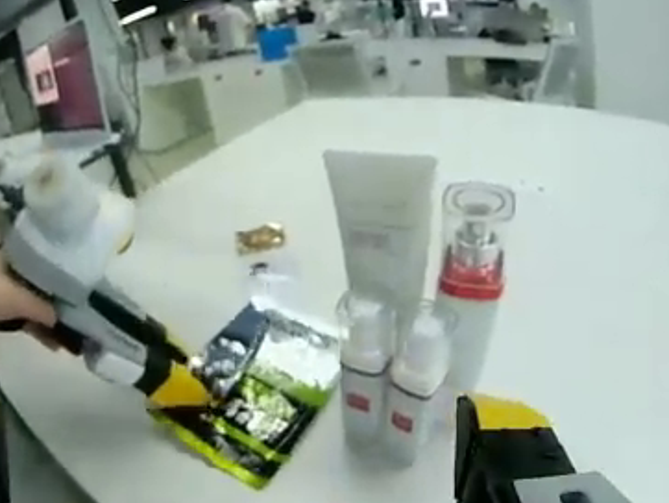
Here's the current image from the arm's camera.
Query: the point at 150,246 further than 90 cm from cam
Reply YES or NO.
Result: NO
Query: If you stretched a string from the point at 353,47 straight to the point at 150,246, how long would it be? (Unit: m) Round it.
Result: 1.72 m
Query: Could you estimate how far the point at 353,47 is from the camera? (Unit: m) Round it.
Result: 1.83 m
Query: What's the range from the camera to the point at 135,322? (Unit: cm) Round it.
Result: 27 cm
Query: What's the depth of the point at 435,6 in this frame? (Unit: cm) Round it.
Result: 421 cm
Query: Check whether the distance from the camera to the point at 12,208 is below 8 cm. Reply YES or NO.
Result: NO
